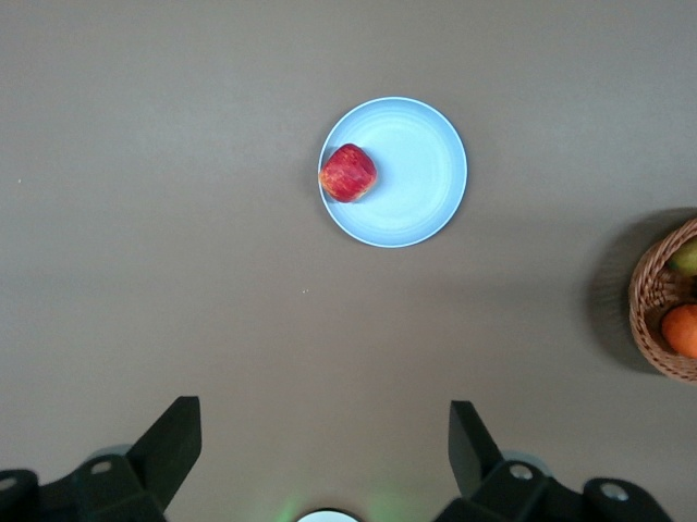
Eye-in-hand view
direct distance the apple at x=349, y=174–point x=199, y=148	23 cm.
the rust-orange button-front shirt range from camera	Not in view.
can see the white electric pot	No.
